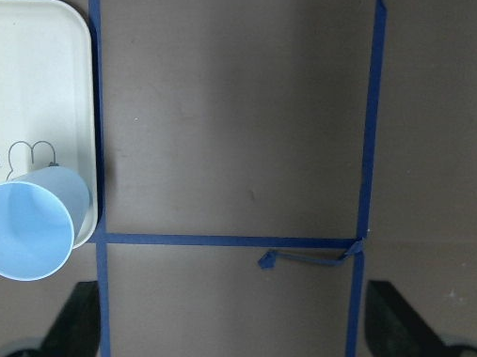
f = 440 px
### Tell me the gap between the fingertips and the cup located at (25,220). Give it in cm.
Approx. 27.3 centimetres

